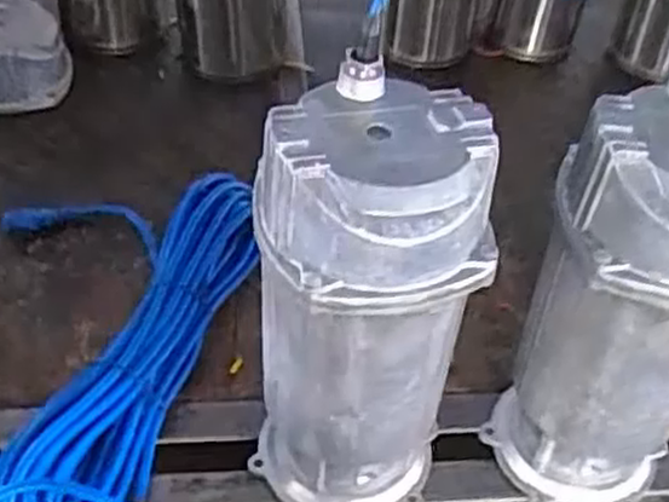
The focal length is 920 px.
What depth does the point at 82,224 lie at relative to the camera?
84.9 cm

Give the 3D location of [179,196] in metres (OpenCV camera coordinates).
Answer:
(-0.142, -0.050, 0.856)

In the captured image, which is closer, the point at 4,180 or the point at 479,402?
the point at 479,402

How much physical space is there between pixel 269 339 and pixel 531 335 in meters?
0.181

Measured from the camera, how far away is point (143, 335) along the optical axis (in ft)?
2.366

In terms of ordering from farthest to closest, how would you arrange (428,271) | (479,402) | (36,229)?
(36,229), (479,402), (428,271)

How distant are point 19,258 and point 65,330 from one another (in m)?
0.107

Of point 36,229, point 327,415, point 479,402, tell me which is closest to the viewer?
point 327,415

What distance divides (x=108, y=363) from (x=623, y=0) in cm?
74.7

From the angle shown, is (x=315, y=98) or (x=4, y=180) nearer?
(x=315, y=98)

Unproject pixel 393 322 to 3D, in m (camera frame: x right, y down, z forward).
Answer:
(0.033, 0.040, 0.509)

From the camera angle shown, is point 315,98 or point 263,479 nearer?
point 315,98

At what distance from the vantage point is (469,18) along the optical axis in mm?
1099

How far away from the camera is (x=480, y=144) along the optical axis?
19.21 inches

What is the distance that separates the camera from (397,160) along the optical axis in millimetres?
475

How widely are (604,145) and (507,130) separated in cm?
70.2

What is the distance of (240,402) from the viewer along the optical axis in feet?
2.370

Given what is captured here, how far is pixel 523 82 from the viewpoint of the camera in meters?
1.163

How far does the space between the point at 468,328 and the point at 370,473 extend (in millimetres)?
205

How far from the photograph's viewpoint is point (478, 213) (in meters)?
0.489

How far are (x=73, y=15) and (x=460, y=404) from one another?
60.9cm

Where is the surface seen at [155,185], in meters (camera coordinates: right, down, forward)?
(-0.169, -0.062, 0.884)

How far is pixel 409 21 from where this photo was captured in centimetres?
107.2
